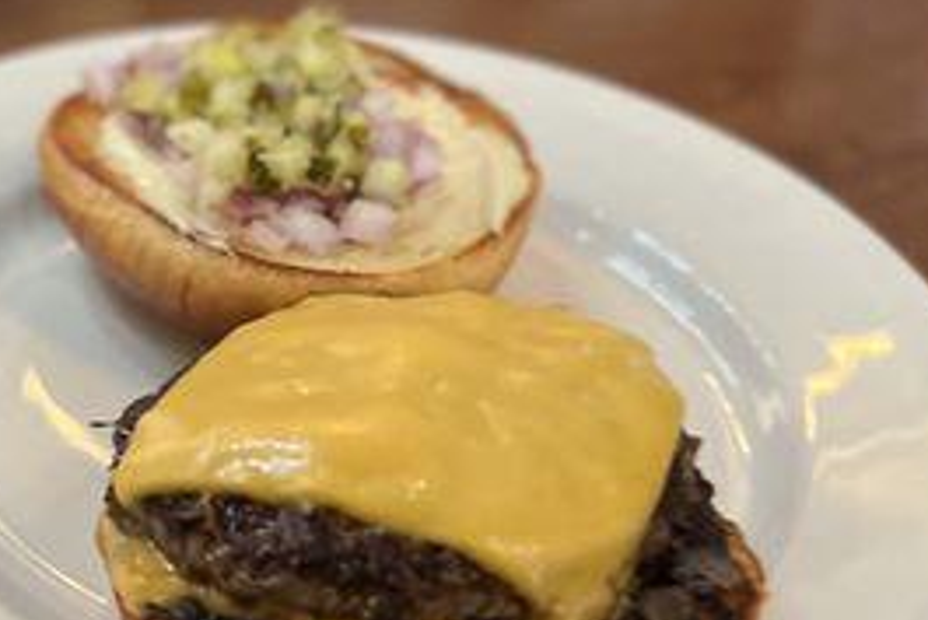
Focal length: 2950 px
Operator: I'd like the distance from the camera to the beef patty at (428, 583). I need it in cm.
Robot: Around 51.5 centimeters
Operator: How far into the scene is the open-faced bun with toppings at (285, 173), counting from the camera, in cm?
Robot: Around 63.5 centimeters
Operator: Could you work out the distance between the open-faced bun with toppings at (285, 173) and the beef patty at (428, 583), in cm?
Robot: Around 14.2 centimeters
Operator: How long is the open-faced bun with toppings at (285, 173), measured along its longest visible side, in cm?
Robot: Around 10.8 centimeters
Operator: Give the depth of the yellow american cheese at (435, 432) relative to the camera. I need it in cm.
Robot: Around 52.3 centimeters
